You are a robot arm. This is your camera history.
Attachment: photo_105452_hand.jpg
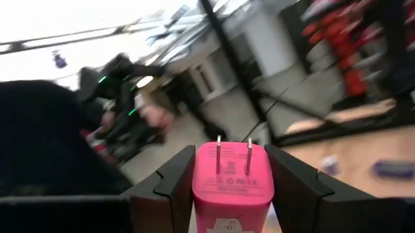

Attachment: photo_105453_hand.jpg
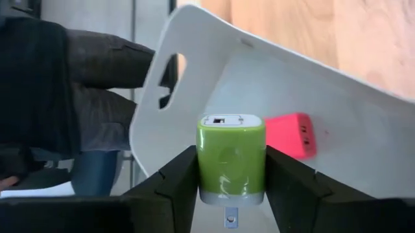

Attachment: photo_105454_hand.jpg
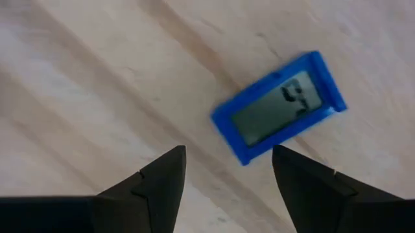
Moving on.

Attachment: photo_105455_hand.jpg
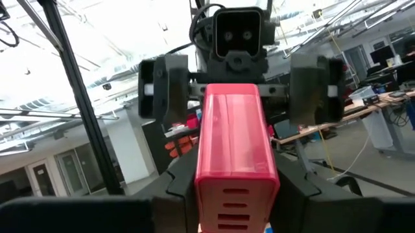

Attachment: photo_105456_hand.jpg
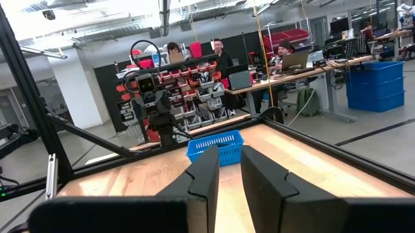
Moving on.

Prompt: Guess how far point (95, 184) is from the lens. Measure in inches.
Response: Approximately 24.9 in.

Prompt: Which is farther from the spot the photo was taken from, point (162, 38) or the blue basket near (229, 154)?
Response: Point (162, 38), I'd say.

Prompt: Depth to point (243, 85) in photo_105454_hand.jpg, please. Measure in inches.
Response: That's 4.6 in.

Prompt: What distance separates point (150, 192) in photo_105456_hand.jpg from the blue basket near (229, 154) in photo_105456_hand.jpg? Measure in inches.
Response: 8.6 in or so.

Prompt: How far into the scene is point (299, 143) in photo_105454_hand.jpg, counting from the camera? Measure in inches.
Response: Looks like 5.0 in.

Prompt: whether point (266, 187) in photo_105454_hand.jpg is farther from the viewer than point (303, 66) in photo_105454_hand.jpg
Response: Yep

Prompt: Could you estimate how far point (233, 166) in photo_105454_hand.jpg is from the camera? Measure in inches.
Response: I'd estimate 5.2 in.

